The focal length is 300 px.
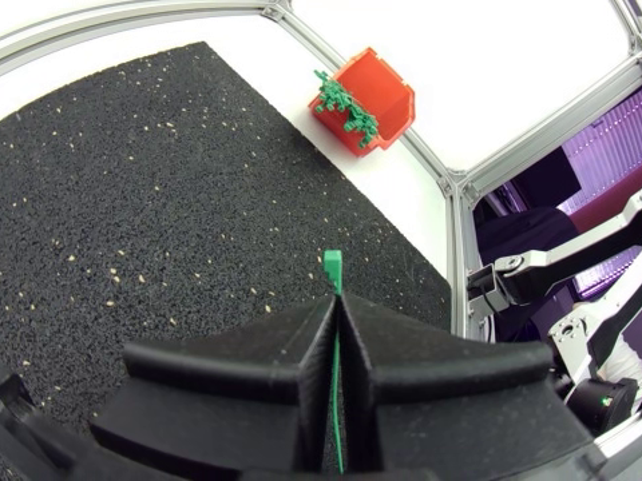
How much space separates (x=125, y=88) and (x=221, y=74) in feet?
0.505

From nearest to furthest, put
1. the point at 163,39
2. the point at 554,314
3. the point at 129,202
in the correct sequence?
the point at 129,202 → the point at 163,39 → the point at 554,314

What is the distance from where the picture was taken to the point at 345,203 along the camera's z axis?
1.340ft

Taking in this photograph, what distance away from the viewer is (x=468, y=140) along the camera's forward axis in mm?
703

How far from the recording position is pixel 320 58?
2.129ft

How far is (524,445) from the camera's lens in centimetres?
2.6

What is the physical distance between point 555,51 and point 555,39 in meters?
0.032

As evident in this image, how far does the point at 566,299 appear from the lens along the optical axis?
2577 millimetres

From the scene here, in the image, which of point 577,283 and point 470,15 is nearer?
point 470,15

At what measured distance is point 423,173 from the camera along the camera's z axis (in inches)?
28.52

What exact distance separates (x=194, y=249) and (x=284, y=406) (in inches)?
8.74

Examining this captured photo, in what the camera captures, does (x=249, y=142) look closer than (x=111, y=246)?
No

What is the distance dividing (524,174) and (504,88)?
1298 mm

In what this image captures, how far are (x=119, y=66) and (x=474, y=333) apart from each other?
632 millimetres

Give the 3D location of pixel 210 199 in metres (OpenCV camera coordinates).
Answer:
(-0.103, -0.037, 0.269)

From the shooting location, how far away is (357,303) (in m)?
0.089

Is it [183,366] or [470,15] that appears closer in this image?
[183,366]

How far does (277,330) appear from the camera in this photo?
0.063 meters

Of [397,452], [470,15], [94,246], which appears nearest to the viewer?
[397,452]

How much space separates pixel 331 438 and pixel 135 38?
52.9 cm

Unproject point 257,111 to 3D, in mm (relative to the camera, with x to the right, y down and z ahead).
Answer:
(-87, -171, 374)

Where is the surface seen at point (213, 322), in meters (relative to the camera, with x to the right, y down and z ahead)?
(-0.083, 0.064, 0.219)

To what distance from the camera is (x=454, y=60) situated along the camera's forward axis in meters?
0.587
